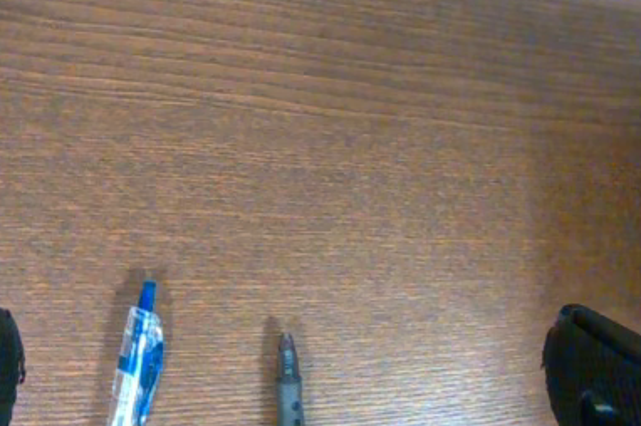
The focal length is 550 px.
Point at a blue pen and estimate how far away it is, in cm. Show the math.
Location: (143, 337)
Endpoints: (120, 360), (161, 369)
Apparent span = √((161 - 120)² + (369 - 360)²) = 42 px
Physical span ≈ 1.6 cm
Distance from the camera = focal length × physical span / apparent span = 550 × 1.6 / 42 = 21.0 cm
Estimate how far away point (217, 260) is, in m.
0.22
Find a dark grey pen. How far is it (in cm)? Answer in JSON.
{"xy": [292, 410], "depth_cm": 21.5}
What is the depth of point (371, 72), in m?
0.25
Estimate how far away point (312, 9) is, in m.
0.25
